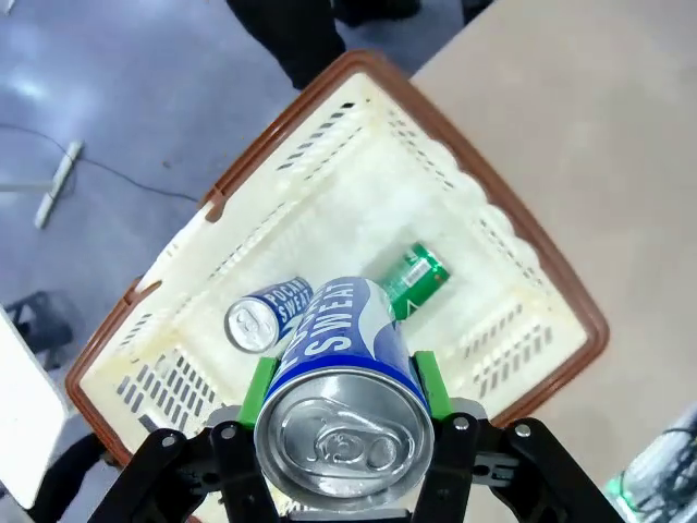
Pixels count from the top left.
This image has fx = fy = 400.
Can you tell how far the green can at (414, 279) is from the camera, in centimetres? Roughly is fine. Around 38 centimetres.
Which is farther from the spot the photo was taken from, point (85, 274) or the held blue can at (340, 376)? That's point (85, 274).
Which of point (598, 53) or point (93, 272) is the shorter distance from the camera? Point (598, 53) is nearer the lens.
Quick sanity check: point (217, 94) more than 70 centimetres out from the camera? yep
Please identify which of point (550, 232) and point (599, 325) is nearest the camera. Point (599, 325) is closer.
